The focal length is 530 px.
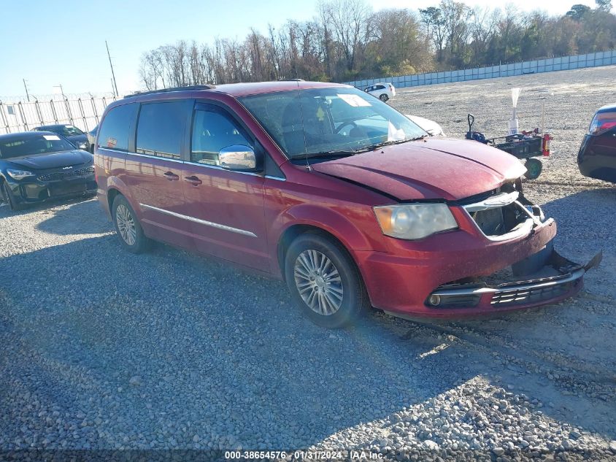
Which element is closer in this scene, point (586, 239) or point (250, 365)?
point (250, 365)

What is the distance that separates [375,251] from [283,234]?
0.91 meters

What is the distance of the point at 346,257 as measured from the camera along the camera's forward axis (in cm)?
394

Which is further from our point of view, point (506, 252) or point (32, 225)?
point (32, 225)

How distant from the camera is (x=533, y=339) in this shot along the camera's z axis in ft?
12.6

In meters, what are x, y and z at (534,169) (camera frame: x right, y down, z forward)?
(3.80, -1.03, 8.89)

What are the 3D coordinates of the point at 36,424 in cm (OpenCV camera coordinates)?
(-171, 122, 335)

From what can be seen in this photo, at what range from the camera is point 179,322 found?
4.67 m

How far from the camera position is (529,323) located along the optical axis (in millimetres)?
4065

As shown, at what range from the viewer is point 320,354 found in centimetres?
393

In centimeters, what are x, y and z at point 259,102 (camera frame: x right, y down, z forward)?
(-44, -117, 483)

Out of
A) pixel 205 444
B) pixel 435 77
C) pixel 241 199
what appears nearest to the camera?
pixel 205 444

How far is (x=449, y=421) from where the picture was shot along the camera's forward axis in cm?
303

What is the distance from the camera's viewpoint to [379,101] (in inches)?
223

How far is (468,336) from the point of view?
3.96 meters

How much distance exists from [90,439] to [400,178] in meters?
2.65

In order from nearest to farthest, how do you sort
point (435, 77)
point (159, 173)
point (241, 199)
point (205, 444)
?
point (205, 444)
point (241, 199)
point (159, 173)
point (435, 77)

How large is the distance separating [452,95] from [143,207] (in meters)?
31.1

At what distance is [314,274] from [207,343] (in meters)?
1.02

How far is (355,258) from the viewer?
385 cm

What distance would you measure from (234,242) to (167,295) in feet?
3.40

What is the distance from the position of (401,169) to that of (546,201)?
14.5ft

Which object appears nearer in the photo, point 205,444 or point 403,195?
point 205,444
